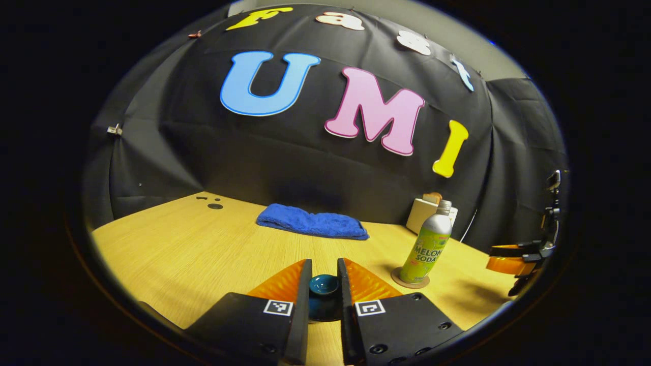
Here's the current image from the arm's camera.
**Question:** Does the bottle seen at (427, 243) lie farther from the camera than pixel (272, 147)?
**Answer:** No

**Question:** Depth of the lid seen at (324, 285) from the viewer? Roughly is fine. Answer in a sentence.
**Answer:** In camera coordinates, the lid seen at (324, 285) has a depth of 4 inches.

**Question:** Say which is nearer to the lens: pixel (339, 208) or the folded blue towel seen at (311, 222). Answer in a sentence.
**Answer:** The nearer to the camera, of pixel (339, 208) and the folded blue towel seen at (311, 222), is the folded blue towel seen at (311, 222).

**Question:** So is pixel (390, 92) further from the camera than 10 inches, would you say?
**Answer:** Yes

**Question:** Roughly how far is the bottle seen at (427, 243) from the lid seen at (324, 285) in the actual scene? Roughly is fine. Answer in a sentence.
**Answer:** Going straight from the bottle seen at (427, 243) to the lid seen at (324, 285) covers 9 inches.

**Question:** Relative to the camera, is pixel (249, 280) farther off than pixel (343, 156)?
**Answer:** No

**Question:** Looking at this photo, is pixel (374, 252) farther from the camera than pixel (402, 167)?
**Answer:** No

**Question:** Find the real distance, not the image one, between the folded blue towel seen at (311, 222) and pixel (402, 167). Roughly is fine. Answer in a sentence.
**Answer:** A straight line from the folded blue towel seen at (311, 222) to pixel (402, 167) would be 18 inches long.

